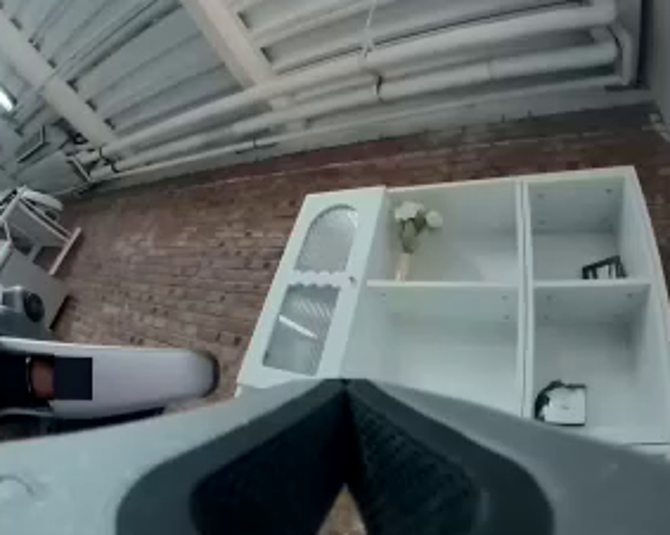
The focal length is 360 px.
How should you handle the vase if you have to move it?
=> Grip gently, keep it upright.
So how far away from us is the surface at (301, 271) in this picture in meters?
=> 1.10 metres
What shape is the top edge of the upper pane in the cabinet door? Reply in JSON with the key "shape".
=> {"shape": "arched"}
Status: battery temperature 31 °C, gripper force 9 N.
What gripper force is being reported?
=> The reported gripper force is 9 N.
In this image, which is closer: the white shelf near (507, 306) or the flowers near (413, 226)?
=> The white shelf
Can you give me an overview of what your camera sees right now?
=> I'm looking at a white cabinet with open compartments and a paned door, set against a red brick wall. A few items sit in the compartments, including a vase of pale flowers, and white pipes run along above the wall. My dark gripper fingers are at the bottom of the view, and some white furniture or equipment is off to the left.
